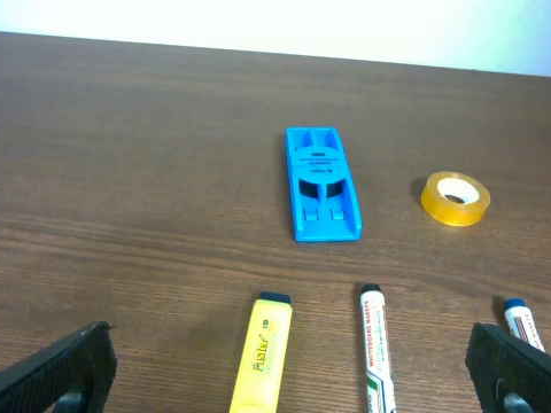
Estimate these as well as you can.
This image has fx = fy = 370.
Q1. If the camera pans left, does the tape roll leave the frame later or earlier than whatever is at the centre right now?
A1. earlier

Q2. Suppose the right side of the image were blacked out. Would the tape roll be hidden?
A2. yes

